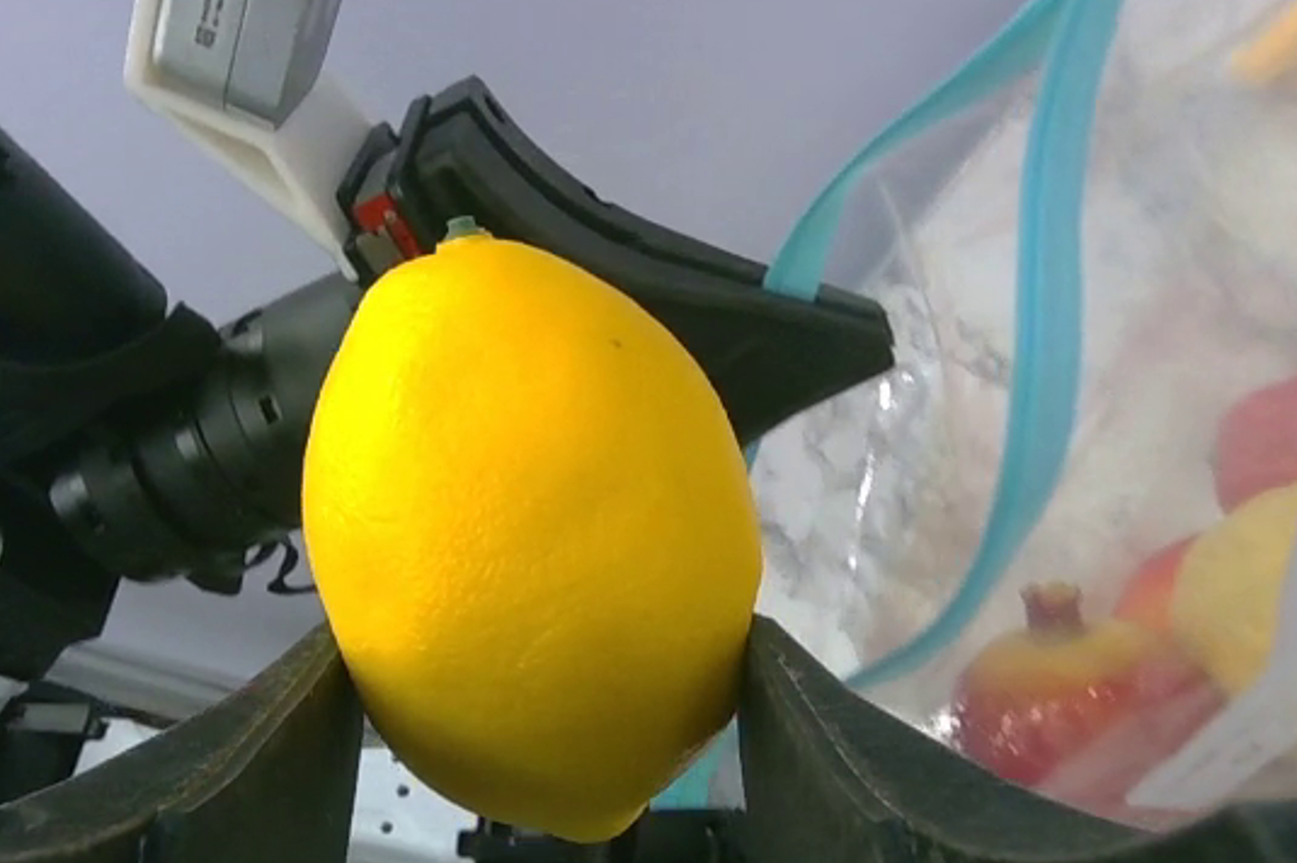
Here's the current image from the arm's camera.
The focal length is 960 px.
Q1. Would you mind estimating how wide the glossy yellow toy lemon at column 534, row 556 is (metres)? Tell me briefly.
A1. roughly 0.060 m

Q2. Say the depth of the glossy yellow toy lemon at column 534, row 556. Answer in metres. Tell me briefly.
A2. Somewhere near 0.109 m.

